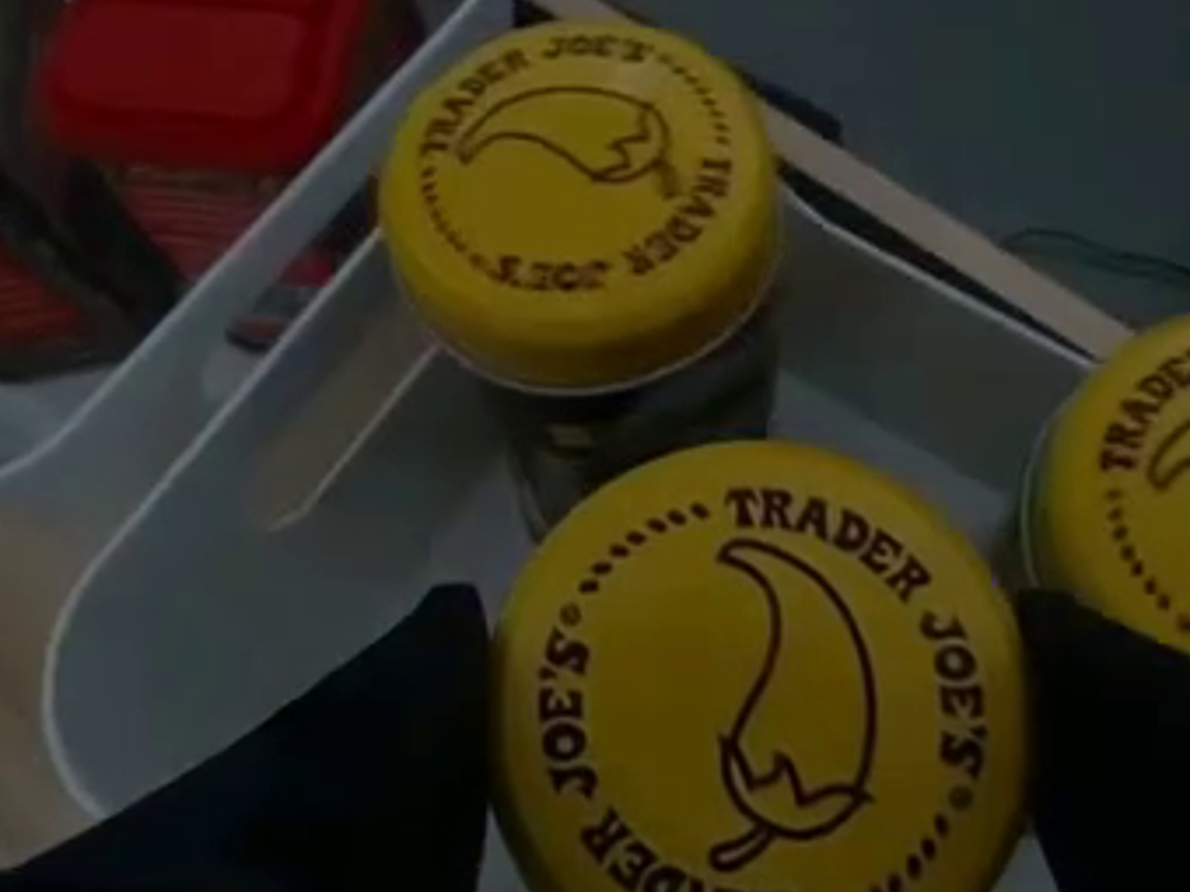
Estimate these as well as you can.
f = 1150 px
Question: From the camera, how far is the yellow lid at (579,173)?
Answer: about 132 millimeters

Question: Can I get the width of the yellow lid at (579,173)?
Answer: about 46 millimeters

